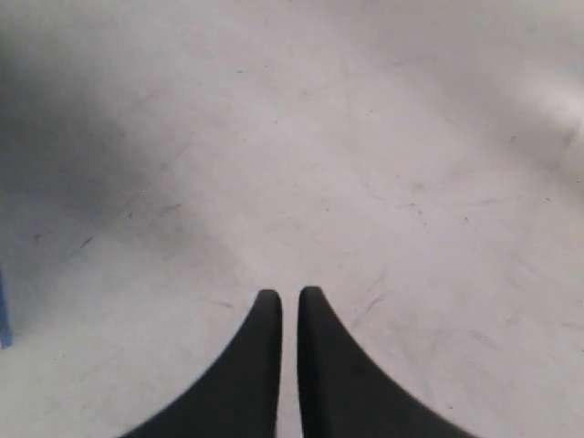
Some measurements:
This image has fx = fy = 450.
How far into the scene is point (x=102, y=233), counting from the camera in metres? Leave out the unit.
0.161
Measure how far point (x=389, y=367) and point (x=550, y=150) are from each other. (Unit: metres) Leave out the unit.
0.095
Which of point (x=550, y=150) and point (x=389, y=367) is at the front, depth-wise?
point (x=389, y=367)
